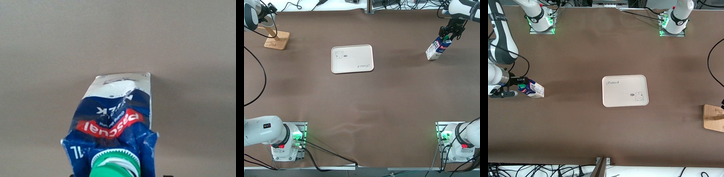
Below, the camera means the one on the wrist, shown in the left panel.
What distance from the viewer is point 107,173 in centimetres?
13.1

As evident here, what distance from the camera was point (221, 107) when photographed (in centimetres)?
30.6

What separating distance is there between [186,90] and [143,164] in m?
0.198

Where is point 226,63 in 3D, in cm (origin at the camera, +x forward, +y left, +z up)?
(29.0, -14.4, 3.3)

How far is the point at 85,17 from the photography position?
300 mm

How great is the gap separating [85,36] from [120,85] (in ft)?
0.361

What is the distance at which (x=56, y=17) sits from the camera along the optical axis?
30.5cm

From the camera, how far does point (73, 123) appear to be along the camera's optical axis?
0.161 m

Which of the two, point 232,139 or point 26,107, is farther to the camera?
point 26,107

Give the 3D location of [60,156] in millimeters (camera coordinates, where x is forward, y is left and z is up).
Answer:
(361, 91, -108)

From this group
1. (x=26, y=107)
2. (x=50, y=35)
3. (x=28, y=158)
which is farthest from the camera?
(x=28, y=158)

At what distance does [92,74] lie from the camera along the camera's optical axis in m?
0.318

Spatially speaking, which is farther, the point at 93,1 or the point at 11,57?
the point at 11,57

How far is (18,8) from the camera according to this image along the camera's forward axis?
30.9 cm

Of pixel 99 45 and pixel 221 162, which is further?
pixel 221 162

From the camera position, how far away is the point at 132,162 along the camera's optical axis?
13.3 cm

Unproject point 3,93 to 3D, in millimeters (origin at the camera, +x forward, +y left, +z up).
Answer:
(344, 166, -8)

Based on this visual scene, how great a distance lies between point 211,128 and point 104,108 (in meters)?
0.201

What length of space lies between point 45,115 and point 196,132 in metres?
0.225

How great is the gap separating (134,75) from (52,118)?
144mm

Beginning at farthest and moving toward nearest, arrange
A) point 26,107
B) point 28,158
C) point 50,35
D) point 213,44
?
point 28,158
point 26,107
point 50,35
point 213,44

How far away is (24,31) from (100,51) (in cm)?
10.3

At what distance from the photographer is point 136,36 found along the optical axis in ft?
0.976
